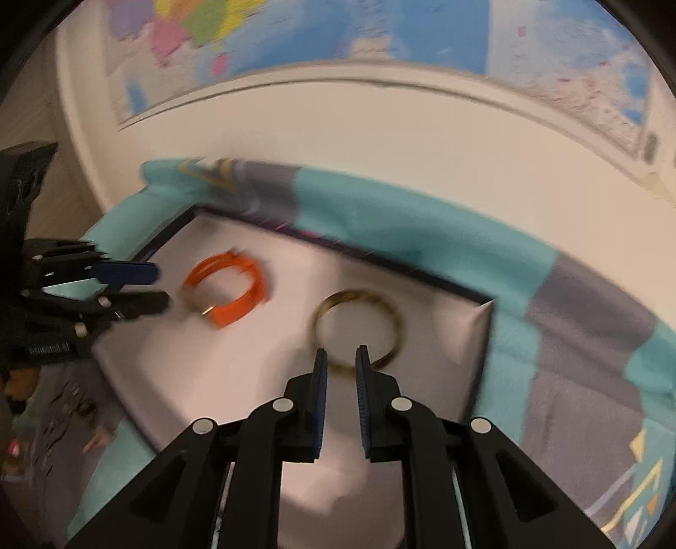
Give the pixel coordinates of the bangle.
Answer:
(357, 327)

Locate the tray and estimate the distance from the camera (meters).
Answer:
[478, 358], 0.136 meters

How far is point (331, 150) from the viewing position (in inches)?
8.71

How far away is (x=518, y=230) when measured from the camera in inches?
6.92

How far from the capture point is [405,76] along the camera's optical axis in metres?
0.140

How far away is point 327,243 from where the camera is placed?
192 millimetres

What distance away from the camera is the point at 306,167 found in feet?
0.805

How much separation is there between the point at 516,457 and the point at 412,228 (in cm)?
19.4

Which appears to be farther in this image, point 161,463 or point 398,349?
point 398,349

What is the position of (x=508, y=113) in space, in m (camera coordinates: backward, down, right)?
(-0.122, -0.127, 0.120)

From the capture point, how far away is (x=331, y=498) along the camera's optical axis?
108 mm

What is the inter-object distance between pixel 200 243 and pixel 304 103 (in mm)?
174

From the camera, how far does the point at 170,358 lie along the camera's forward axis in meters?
0.161

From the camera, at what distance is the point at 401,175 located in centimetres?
20.6

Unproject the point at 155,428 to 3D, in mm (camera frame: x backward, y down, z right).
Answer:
(-127, 95, -128)

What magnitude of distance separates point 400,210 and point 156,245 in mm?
242

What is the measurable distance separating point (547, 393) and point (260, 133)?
36.2 centimetres

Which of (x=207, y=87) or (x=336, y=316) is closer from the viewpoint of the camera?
(x=336, y=316)

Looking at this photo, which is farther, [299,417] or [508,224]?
[508,224]
